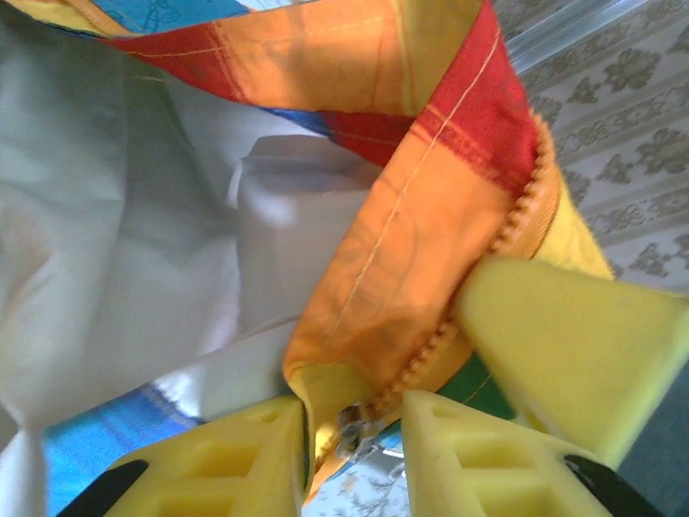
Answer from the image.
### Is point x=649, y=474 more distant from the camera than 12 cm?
no

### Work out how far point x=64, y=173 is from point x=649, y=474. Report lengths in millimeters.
243 mm

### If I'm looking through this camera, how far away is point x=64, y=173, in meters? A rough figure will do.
0.20 m

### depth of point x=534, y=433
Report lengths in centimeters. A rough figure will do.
7 cm

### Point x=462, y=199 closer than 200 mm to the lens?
yes

